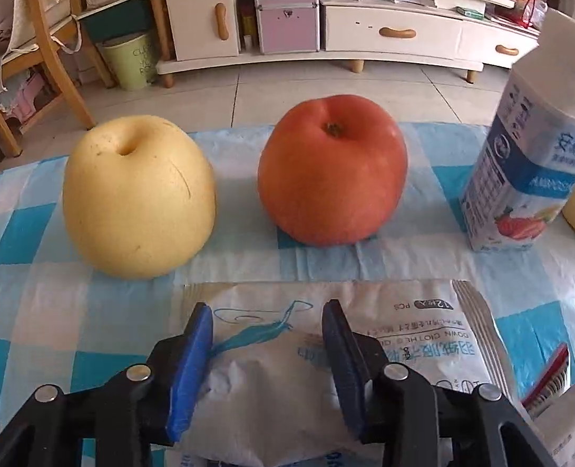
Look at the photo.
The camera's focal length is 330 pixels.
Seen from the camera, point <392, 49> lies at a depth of 104.8cm.
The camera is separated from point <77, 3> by 84.7cm.
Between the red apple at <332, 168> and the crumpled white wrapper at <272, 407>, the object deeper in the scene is the red apple.
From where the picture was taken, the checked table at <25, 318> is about 14.6cm away.
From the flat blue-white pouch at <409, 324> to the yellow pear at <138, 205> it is 11.7cm.
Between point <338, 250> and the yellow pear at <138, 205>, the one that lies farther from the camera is point <338, 250>.
